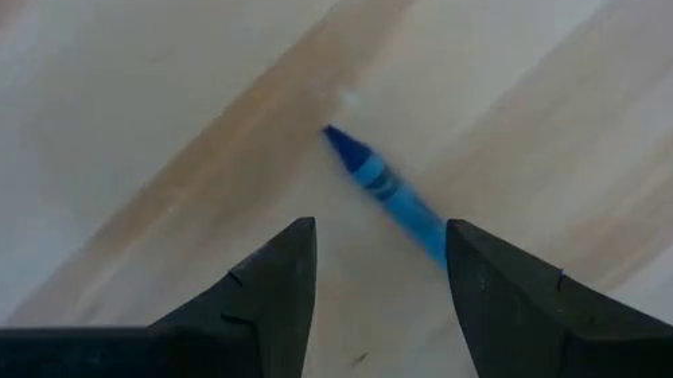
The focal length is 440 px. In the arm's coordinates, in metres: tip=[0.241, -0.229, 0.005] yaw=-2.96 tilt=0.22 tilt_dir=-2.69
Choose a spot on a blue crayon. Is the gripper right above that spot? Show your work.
Blue crayon: at (370, 171)
Going straight down, the gripper lands at: (370, 217)
Error right in the picture ~ -0.002 m
Error up in the picture ~ 0.016 m
Picture right, in the arm's axes = (cos(yaw), sin(yaw)) = (cos(-2.96), sin(-2.96)) = (-0.984, -0.181)
Picture up, in the arm's axes = (-sin(yaw), cos(yaw)) = (0.181, -0.984)
Move = error right * picture right + error up * picture up = -0.002 * (-0.984, -0.181) + 0.016 * (0.181, -0.984) = (0.005, -0.015) m
New position = tip + move = (0.241, -0.229) + (0.005, -0.015) = (0.246, -0.244) m
Distance to move = sqrt(0.005**2 + (-0.015)**2) = 0.016 m
Lined up (within 0.02 m)? 0.016 < 0.02, so yes
